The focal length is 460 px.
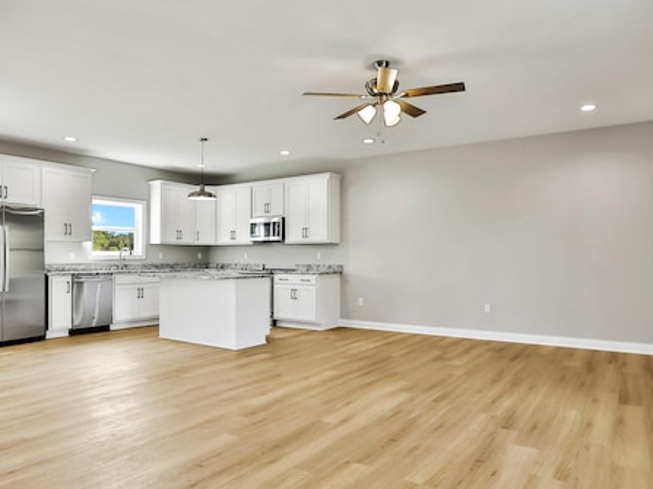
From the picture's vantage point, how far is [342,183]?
754cm

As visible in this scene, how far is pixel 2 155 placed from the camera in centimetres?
607

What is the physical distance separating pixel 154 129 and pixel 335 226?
9.92 feet

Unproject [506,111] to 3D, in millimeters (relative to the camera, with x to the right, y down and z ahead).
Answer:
(1901, -1399, 4838)

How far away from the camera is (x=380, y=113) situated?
4997 mm

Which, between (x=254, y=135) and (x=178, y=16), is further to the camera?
(x=254, y=135)

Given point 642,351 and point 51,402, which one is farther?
point 642,351

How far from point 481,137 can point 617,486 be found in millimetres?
4604

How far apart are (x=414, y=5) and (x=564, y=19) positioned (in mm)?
1012

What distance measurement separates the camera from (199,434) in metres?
2.89

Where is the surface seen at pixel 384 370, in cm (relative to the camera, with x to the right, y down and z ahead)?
(58, 125, 451)

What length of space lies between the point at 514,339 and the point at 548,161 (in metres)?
2.30

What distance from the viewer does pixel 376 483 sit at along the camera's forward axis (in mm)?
2240

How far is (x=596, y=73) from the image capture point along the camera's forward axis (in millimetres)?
3812

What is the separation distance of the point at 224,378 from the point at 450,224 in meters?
3.78

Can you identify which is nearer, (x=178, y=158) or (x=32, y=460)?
(x=32, y=460)

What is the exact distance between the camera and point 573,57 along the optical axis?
3508 millimetres

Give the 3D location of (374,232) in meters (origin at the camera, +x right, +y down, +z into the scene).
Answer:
(0.76, -0.18, 7.16)

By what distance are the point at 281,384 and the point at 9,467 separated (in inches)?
78.3

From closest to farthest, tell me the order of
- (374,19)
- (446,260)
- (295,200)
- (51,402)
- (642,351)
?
1. (374,19)
2. (51,402)
3. (642,351)
4. (446,260)
5. (295,200)

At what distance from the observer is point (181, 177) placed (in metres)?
8.90

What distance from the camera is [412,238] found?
6.75 m

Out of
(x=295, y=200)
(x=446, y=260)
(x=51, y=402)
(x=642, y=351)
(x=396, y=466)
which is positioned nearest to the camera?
(x=396, y=466)
